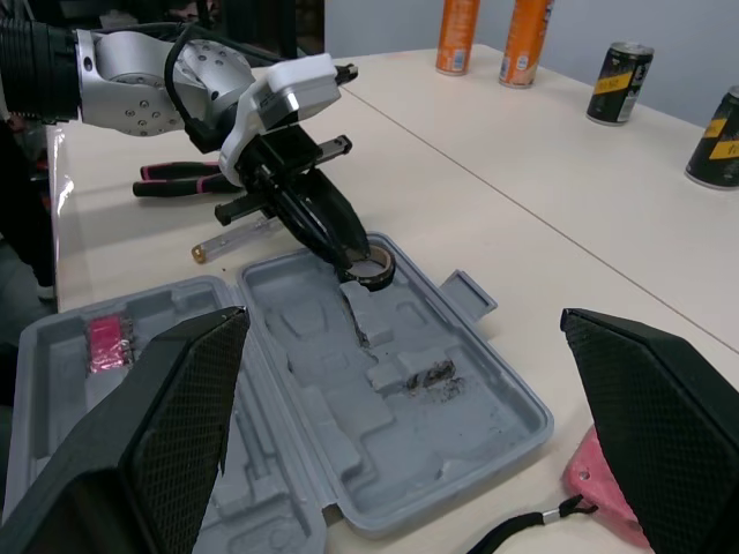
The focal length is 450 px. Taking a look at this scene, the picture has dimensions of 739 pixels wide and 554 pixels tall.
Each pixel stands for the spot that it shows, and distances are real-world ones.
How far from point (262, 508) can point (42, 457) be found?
0.363 feet

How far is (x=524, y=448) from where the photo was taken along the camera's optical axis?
0.724 ft

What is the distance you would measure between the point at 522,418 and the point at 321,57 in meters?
0.24

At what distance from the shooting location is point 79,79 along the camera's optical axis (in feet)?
0.94

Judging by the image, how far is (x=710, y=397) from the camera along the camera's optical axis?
6.3 centimetres

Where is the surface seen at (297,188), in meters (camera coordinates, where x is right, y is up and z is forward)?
(-0.049, 0.060, 0.306)

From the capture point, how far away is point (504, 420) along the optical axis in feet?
0.80

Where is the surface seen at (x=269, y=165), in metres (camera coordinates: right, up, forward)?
(-0.066, 0.073, 0.299)

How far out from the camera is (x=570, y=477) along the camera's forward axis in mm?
216

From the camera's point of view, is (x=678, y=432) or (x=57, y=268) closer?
(x=678, y=432)

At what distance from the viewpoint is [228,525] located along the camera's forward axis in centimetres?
19.6

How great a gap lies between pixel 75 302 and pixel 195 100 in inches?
6.43

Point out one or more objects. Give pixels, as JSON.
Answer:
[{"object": "clear-handled screwdriver", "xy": [230, 239]}]

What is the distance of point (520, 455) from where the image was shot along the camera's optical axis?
21.8 centimetres

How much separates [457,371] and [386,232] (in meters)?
0.16

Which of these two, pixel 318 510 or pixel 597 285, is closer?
pixel 318 510

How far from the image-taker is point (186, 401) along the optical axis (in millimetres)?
70

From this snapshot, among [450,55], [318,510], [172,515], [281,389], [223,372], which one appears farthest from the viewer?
[450,55]
